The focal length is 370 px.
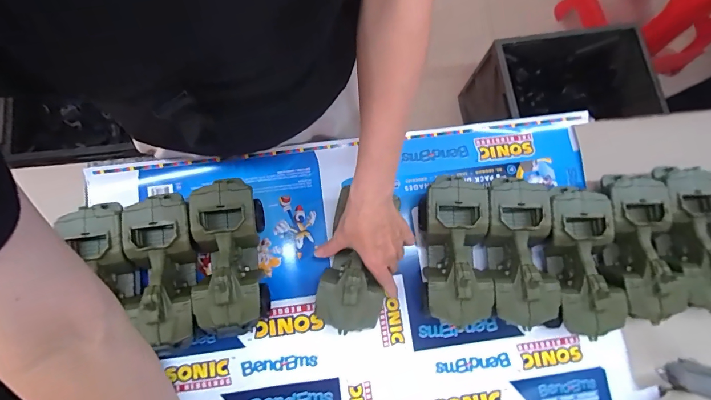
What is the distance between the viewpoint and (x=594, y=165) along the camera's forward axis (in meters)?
0.673

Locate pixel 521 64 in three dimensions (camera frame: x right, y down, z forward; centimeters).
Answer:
(50.1, -40.8, 110.4)

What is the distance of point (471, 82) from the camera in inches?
47.32

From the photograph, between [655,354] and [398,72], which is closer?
[398,72]

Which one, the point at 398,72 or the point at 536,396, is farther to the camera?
the point at 536,396

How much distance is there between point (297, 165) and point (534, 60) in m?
0.910

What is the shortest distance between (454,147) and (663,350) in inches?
15.53

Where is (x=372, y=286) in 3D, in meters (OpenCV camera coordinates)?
(0.020, 0.105, 0.443)

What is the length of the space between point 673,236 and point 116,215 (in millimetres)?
724

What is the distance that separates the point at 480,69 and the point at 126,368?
1134mm

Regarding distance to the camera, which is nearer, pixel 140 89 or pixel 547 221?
pixel 140 89

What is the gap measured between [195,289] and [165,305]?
0.119ft

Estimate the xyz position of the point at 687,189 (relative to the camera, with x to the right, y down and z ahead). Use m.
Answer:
(0.436, -0.014, 0.479)

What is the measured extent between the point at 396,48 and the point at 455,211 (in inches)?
9.42

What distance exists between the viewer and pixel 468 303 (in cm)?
43.7

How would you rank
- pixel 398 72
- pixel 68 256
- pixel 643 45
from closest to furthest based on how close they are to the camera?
pixel 68 256 → pixel 398 72 → pixel 643 45

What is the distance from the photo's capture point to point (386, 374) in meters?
0.481

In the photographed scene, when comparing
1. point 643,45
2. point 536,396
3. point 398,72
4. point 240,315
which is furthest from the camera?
point 643,45

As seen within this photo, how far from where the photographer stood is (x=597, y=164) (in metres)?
0.672

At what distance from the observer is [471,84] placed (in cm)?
119.9

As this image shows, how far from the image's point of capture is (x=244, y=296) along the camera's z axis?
429 millimetres

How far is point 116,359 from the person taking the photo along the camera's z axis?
0.268 metres

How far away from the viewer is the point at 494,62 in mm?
1033
